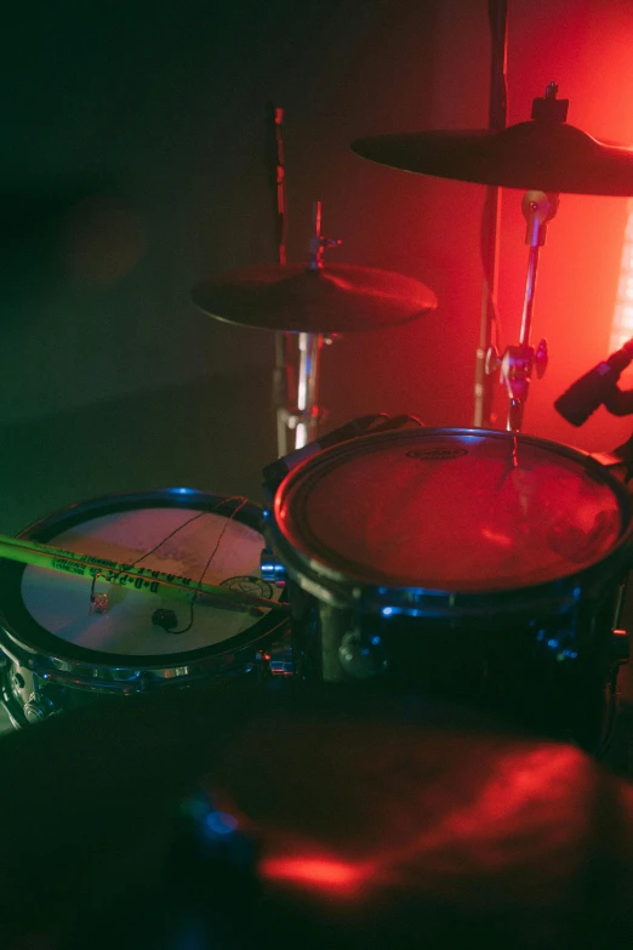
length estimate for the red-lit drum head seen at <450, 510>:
1.1 ft
